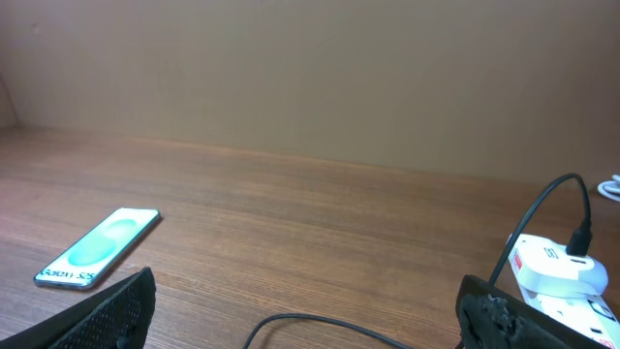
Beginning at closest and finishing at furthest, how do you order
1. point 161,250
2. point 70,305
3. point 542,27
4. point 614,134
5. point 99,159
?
point 70,305
point 161,250
point 542,27
point 614,134
point 99,159

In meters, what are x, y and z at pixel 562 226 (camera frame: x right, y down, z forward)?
(0.361, 0.075, 0.439)

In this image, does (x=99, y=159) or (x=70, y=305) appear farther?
(x=99, y=159)

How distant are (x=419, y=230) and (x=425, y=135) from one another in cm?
21.3

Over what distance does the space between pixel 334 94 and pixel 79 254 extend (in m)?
0.46

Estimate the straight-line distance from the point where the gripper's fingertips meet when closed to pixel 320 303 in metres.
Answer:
0.24

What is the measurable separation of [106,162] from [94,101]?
0.759 ft

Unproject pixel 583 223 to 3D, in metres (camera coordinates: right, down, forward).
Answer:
(0.267, 0.048, 0.300)

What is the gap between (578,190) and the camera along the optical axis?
1.748 feet

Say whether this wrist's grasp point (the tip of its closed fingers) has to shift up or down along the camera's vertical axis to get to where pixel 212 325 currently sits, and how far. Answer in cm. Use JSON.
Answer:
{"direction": "down", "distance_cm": 10.6}

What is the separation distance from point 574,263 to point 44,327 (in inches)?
15.04

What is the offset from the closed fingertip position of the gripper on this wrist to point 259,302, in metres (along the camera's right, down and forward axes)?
(-0.048, 0.095, 0.220)

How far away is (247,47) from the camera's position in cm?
59.3

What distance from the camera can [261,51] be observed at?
588 mm

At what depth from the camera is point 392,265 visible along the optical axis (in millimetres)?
366

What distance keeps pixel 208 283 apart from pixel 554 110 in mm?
570

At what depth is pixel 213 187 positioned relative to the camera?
53.1cm

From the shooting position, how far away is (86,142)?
2.358 ft

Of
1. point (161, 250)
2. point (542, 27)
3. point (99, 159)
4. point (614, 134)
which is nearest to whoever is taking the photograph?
point (161, 250)

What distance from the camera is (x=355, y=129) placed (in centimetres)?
60.2

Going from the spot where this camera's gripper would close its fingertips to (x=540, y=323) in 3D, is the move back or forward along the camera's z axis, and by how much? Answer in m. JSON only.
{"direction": "back", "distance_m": 0.030}

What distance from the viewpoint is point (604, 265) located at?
369mm

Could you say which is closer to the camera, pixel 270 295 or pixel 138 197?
pixel 270 295

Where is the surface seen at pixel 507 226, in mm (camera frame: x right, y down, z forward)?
(281, 74, 438)

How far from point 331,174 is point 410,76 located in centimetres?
21.8

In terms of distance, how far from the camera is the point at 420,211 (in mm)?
469
